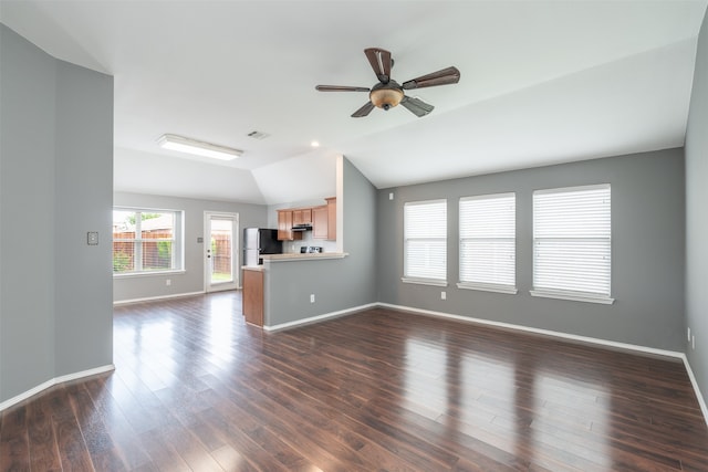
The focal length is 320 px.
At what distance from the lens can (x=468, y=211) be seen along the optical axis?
5.31 metres

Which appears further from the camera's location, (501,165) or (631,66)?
(501,165)

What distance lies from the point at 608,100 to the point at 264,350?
14.9 ft

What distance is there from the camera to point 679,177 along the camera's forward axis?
11.7 ft

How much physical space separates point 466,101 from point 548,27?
1.28 m

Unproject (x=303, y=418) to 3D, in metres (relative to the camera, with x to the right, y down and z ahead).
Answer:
(-0.37, 1.34, 2.38)

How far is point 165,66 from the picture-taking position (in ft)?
9.73

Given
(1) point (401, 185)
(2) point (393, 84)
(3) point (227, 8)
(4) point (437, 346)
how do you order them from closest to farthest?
1. (3) point (227, 8)
2. (2) point (393, 84)
3. (4) point (437, 346)
4. (1) point (401, 185)

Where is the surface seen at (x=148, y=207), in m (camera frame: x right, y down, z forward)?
(-4.48, -0.63, 7.09)

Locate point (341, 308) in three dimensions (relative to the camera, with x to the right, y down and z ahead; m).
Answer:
(-0.22, 1.27, 5.67)

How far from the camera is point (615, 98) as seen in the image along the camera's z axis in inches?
126

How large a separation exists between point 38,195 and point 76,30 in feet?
4.45

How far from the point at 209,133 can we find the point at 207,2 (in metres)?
2.88

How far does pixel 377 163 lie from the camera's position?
18.5 feet

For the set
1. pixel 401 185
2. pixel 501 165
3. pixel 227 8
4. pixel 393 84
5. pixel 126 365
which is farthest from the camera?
pixel 401 185

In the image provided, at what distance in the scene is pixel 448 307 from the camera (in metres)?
5.43

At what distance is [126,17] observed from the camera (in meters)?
2.31

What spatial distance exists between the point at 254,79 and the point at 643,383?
461 cm

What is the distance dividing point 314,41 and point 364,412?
2902mm

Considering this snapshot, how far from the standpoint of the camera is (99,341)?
123 inches

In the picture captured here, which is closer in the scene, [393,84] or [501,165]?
[393,84]

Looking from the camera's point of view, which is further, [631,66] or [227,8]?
[631,66]

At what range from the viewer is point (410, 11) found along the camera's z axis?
2.24 m
